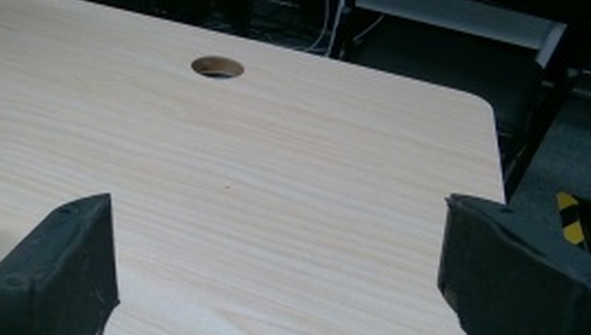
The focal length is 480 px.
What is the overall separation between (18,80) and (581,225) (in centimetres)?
139.4

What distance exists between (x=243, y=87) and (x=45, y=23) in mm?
230

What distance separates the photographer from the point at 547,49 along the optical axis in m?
1.69

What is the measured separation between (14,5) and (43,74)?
0.18 metres

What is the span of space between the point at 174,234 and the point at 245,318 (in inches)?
2.66

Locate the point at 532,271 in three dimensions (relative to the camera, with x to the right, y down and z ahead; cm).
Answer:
(3.5, 1.6, 7.7)

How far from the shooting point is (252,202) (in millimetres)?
300

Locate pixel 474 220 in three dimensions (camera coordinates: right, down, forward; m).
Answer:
(0.032, 0.010, 0.091)

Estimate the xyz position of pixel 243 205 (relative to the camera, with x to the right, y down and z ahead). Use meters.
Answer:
(-0.033, 0.024, 0.297)

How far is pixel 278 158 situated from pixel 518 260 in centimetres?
27.1

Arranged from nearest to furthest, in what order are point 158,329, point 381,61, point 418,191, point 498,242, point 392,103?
point 498,242, point 158,329, point 418,191, point 392,103, point 381,61

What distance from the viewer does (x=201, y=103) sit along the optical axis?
39.2cm

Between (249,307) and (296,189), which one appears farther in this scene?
(296,189)

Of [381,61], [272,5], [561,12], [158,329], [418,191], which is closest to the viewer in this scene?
[158,329]

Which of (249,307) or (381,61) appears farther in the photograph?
(381,61)

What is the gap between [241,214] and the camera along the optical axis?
28.9cm

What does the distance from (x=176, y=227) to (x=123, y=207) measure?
0.04 meters

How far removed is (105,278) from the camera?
85mm

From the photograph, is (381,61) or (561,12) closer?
(561,12)

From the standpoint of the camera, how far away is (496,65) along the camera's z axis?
1170mm

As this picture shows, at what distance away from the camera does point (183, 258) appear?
25.2cm

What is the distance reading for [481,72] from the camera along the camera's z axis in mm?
1122

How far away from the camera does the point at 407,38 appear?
4.025ft
